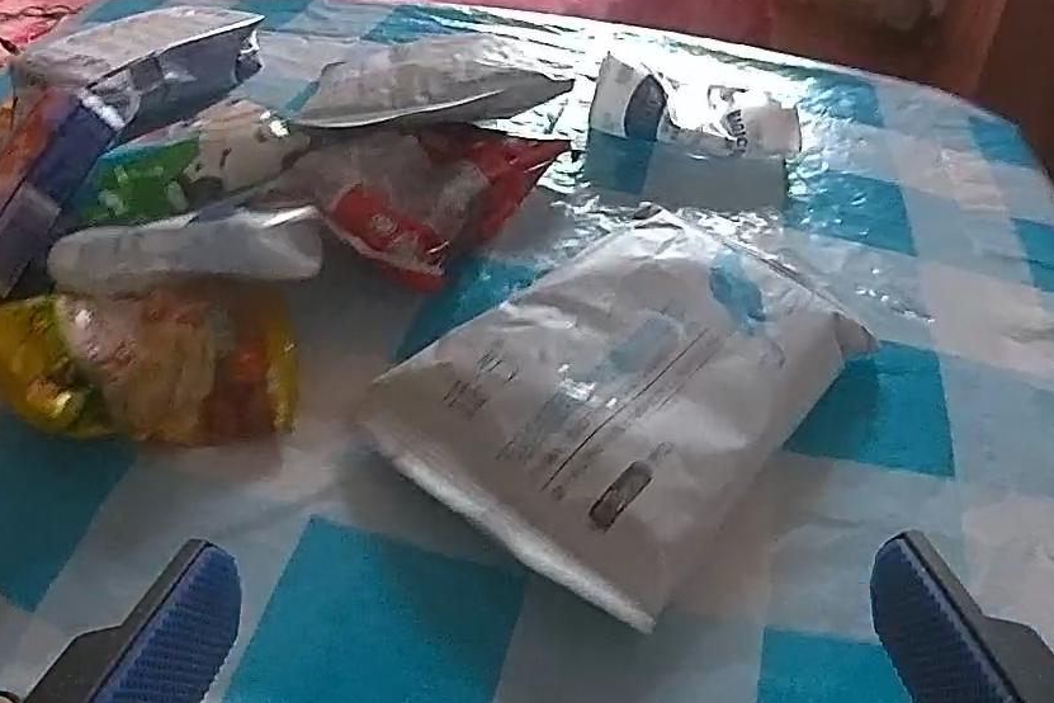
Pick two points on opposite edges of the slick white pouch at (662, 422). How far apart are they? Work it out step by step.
True size: about 8.3 cm
Edge pixels: (502, 302), (751, 488)
Size in the image = sqrt((751 - 502)^2 + (488 - 302)^2) = 311 px
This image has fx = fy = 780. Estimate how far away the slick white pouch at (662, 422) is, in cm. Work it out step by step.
Distance = focal length * true size / size in the image = 780 * 8.3 / 311 = 20.8 cm
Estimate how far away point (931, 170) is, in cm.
34.2
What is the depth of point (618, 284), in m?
0.224
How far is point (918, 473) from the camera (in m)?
0.208
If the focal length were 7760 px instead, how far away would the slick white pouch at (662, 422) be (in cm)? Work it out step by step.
Distance = focal length * true size / size in the image = 7760 * 8.3 / 311 = 207.1 cm
